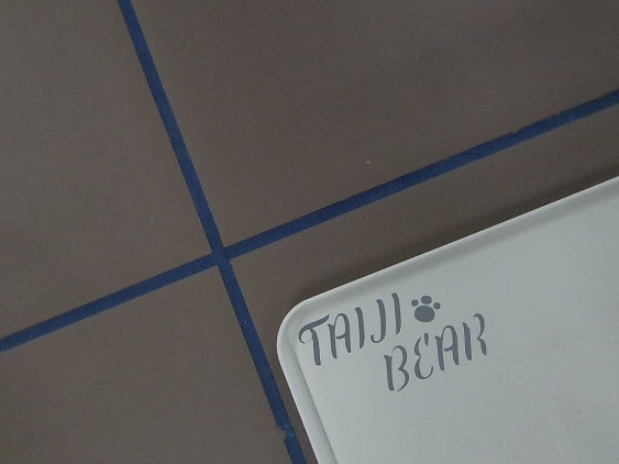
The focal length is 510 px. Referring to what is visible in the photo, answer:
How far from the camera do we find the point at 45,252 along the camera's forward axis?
387mm

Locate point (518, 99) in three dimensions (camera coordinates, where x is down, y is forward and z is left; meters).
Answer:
(-0.097, 0.379, -0.153)

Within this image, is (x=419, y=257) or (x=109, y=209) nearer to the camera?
(x=419, y=257)

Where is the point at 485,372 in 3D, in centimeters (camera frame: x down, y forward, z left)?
(10.0, 36.8, -12.6)

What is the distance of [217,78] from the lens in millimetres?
387

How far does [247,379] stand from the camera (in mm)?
376

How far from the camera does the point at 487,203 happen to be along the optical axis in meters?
0.376

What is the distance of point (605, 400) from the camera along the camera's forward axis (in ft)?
1.191

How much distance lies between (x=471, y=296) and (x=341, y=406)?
0.123 meters

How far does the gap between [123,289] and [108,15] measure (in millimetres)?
211

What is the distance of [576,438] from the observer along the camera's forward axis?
0.362 meters

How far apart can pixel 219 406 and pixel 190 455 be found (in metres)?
0.042

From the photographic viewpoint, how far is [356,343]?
0.372m

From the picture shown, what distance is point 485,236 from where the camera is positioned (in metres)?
0.370

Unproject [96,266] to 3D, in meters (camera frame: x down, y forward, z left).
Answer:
(0.026, 0.385, 0.161)

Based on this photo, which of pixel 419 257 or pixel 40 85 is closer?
pixel 419 257

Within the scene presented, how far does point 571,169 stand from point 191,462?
0.351 metres

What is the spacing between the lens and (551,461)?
362mm

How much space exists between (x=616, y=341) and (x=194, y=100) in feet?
1.161

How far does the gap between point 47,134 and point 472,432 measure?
38.6 centimetres
